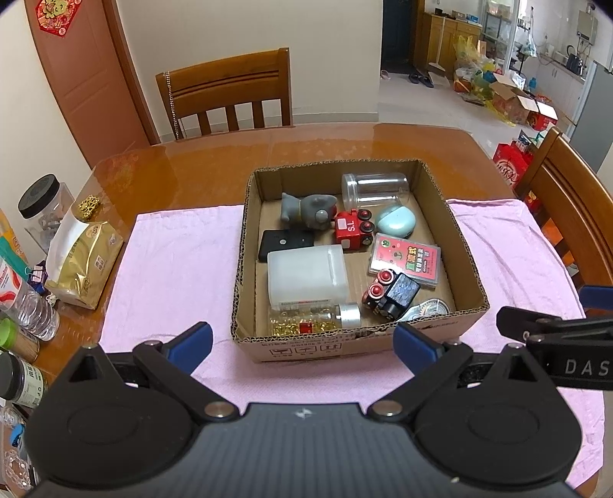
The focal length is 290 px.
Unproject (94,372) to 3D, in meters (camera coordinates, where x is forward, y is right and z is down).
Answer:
(0.071, -0.071, 0.039)

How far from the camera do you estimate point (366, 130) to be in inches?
22.27

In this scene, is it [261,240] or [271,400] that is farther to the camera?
[261,240]

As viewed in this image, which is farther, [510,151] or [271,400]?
[510,151]

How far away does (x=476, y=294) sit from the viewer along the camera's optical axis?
255 mm

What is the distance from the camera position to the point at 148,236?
1.361 feet

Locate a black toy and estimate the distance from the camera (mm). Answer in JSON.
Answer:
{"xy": [390, 293], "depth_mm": 291}

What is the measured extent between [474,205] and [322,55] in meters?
1.728

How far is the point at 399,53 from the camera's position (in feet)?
9.558

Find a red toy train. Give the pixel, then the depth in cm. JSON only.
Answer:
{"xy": [351, 229], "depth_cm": 34.5}

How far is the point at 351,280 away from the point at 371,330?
0.104 metres

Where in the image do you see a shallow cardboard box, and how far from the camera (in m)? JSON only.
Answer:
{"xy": [462, 245], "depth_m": 0.286}

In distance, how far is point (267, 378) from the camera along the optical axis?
11.27 inches

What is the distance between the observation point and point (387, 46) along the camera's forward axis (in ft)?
9.250

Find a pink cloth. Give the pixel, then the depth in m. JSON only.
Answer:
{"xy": [172, 268], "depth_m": 0.376}

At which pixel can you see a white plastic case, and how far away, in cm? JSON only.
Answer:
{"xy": [306, 274], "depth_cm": 29.3}

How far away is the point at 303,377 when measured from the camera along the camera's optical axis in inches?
11.25

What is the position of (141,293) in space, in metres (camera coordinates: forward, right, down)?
(0.354, -0.228, 0.050)

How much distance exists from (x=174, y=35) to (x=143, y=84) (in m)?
0.461

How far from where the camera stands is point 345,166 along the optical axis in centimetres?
38.4

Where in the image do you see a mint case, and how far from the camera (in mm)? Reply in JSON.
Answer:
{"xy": [394, 220], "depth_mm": 357}

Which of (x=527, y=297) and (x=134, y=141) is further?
(x=134, y=141)

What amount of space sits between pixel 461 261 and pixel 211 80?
0.767 m
